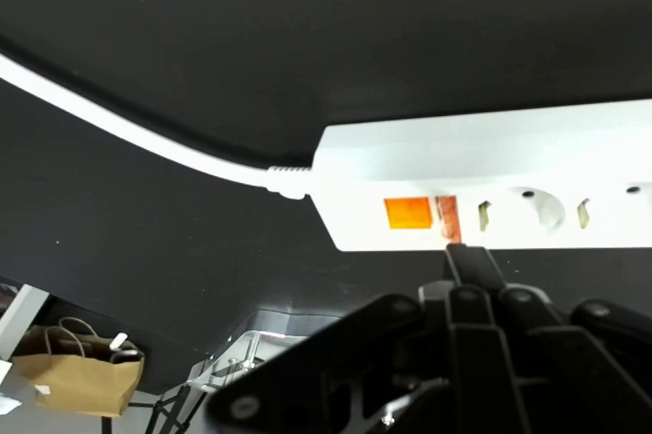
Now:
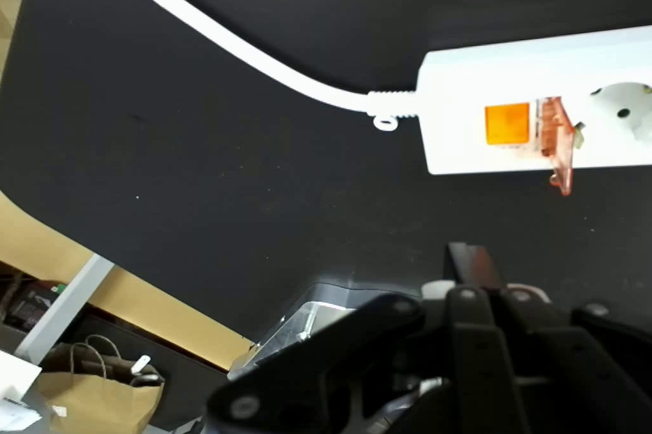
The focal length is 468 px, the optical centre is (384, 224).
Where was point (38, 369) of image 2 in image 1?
[8, 364]
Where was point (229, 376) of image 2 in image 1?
[189, 383]
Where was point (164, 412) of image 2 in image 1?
[149, 381]
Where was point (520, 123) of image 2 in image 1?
[422, 213]
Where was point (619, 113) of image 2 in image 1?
[524, 194]
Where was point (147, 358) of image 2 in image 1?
[124, 335]
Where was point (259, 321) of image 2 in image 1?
[208, 338]
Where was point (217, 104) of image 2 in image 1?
[117, 167]
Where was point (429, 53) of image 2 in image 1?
[327, 128]
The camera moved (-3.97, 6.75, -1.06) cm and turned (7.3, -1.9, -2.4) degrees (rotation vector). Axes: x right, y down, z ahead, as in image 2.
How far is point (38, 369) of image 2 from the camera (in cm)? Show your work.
In image 1: (8, 364)
Lens distortion: small
Corrected for the turn = (8, 364) rotated by (-7.3, 1.9, 2.4) degrees = (10, 411)
Parallax in y = 411 - 369 = 42 px
Pixels from centre = 411 - 224 = 187 px
Depth = (focal length · move down - pixels from centre · move ahead) / parallax = (468 · 6.75 - 187 · (-1.06)) / 42 = (3159 - (-198.22)) / 42 = 3357.22 / 42 = 79.9 cm
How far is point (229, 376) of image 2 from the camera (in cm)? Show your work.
In image 1: (189, 383)
Lens distortion: small
Corrected for the turn = (189, 383) rotated by (-7.3, 1.9, 2.4) degrees = (189, 442)
Parallax in y = 442 - 376 = 66 px
Pixels from centre = 442 - 224 = 218 px
Depth = (focal length · move down - pixels from centre · move ahead) / parallax = (468 · 6.75 - 218 · (-1.06)) / 66 = (3159 - (-231.08)) / 66 = 3390.08 / 66 = 51.4 cm
